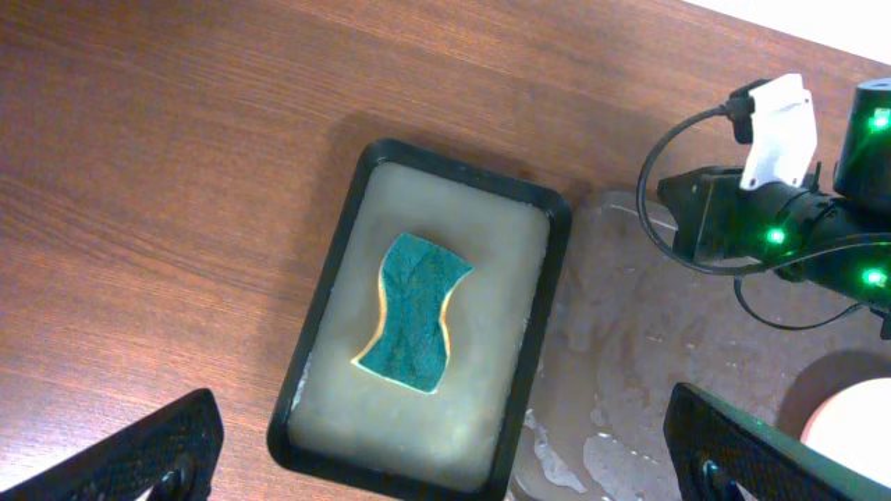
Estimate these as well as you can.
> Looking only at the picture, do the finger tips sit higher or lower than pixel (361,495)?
higher
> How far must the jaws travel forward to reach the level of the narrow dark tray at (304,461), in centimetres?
17.2
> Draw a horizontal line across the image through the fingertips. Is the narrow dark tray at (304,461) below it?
yes
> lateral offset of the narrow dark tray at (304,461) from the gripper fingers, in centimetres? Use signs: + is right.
-11.1
